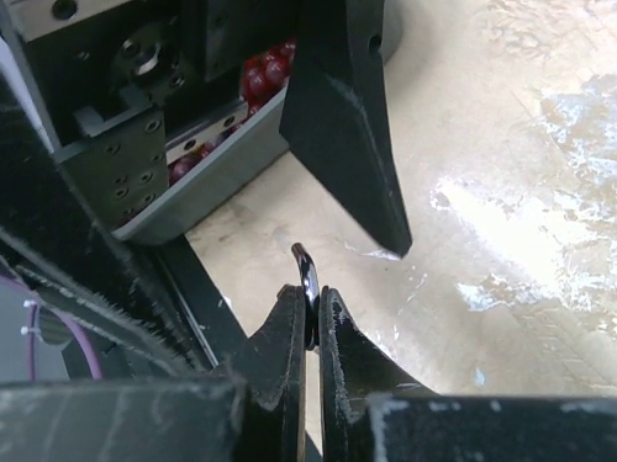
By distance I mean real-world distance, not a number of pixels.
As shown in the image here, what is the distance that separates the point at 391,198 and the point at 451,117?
0.645 feet

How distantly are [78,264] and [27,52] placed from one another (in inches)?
2.04

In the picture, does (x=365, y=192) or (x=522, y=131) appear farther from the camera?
(x=522, y=131)

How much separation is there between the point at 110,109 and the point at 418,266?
22.6 cm

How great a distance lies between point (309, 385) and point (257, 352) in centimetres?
25.1

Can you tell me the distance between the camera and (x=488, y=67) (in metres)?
0.348

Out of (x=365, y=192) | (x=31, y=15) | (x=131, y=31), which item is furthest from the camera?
(x=365, y=192)

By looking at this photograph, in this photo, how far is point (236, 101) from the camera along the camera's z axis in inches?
7.71

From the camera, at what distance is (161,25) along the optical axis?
14.1cm

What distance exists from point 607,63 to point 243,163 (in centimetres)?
26.5

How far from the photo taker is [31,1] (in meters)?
0.102

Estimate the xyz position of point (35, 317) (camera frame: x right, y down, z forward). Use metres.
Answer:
(-0.285, 0.090, 0.506)

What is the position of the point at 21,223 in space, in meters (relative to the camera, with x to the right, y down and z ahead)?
(-0.062, -0.002, 0.106)

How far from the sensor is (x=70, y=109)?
139mm

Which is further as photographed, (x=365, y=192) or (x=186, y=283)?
(x=186, y=283)

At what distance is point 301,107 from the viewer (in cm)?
18.7

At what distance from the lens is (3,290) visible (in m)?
0.566

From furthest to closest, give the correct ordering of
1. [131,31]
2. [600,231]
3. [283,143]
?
[283,143] → [600,231] → [131,31]

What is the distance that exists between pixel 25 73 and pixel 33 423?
119 millimetres

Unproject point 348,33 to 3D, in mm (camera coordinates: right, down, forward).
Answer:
(12, -60, 148)

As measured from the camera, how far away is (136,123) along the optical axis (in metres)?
0.146

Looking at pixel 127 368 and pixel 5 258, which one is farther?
pixel 127 368

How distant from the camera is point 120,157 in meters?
0.153
